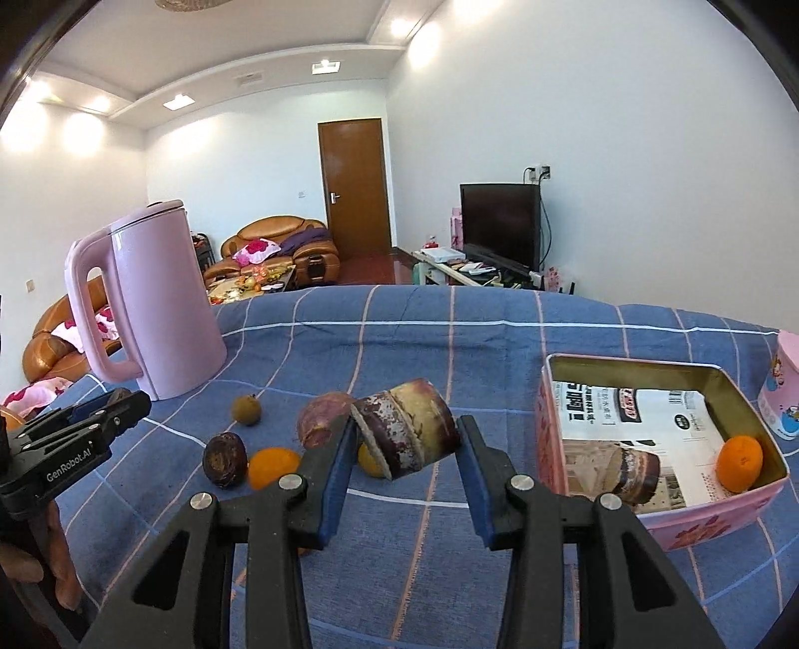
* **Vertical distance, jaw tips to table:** 76mm
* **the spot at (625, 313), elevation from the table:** 60mm
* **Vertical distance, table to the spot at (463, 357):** 20mm
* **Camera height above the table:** 170mm
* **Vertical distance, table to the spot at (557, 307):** 58mm
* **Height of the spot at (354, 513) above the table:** 0mm
